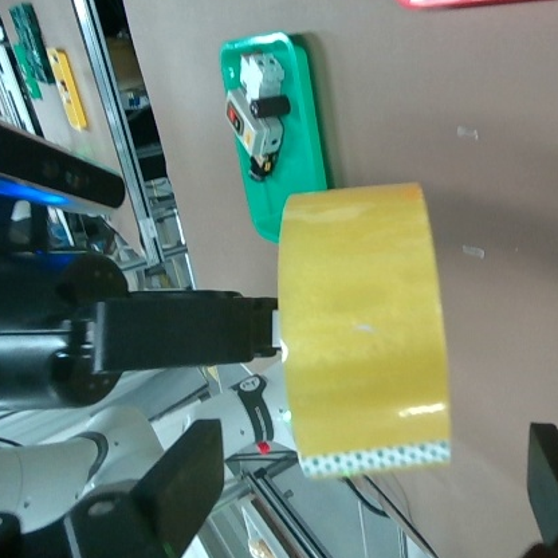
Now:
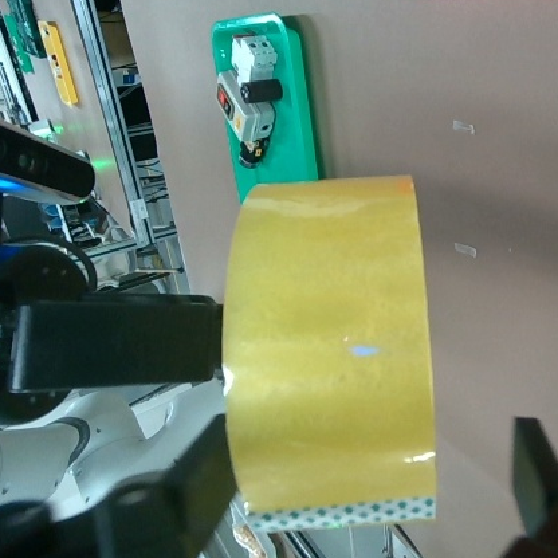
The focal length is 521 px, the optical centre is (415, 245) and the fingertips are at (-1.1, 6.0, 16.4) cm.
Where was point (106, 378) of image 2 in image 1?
[169, 361]
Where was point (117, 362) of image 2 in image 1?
[177, 347]
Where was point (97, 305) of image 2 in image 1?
[153, 300]
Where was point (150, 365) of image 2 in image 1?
[204, 349]
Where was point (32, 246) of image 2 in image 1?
[83, 252]
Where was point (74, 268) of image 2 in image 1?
[118, 272]
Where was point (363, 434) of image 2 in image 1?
[392, 391]
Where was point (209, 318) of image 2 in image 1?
[249, 309]
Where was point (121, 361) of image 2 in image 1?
[180, 346]
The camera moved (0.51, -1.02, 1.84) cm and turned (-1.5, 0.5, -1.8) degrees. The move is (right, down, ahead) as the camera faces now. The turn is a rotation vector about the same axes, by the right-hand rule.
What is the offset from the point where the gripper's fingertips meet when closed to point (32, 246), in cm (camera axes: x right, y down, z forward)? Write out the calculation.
In image 1: (83, 252)
Lens distortion: small
With the camera's turn undone = (83, 252) rotated by (1.5, -0.5, 1.8) degrees = (77, 228)
Parallax in x = 77 − 32 = 45 px
Pixels from centre = 77 − 415 = -338 px
Depth = (focal length × move right − pixels from centre × move ahead) ÷ parallax = (521 × 0.51 − (-338) × 1.84) ÷ 45 = (265.71 − (-621.92)) ÷ 45 = 887.63 ÷ 45 = 19.7 cm
Right of the camera ≈ -14.7 cm
Down from the camera ≈ 0.0 cm
From the fingertips = (right, down, depth) − fingertips = (-14.7, 0.0, 19.7) − (-1.1, 6.0, 16.4) = (-13.6, -6.0, 3.3) cm
Between the fingers? no
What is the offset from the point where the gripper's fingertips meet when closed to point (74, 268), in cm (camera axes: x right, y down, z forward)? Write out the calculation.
In image 1: (118, 272)
Lens distortion: small
With the camera's turn undone = (118, 272) rotated by (1.5, -0.5, 1.8) degrees = (112, 249)
Parallax in x = 112 − 74 = 38 px
Pixels from centre = 112 − 415 = -303 px
Depth = (focal length × move right − pixels from centre × move ahead) ÷ parallax = (521 × 0.51 − (-303) × 1.84) ÷ 38 = (265.71 − (-557.52)) ÷ 38 = 823.23 ÷ 38 = 21.7 cm
Right of the camera ≈ -14.4 cm
Down from the camera ≈ 1.0 cm
From the fingertips = (right, down, depth) − fingertips = (-14.4, 1.0, 21.7) − (-1.1, 6.0, 16.4) = (-13.3, -5.0, 5.3) cm
Between the fingers? no
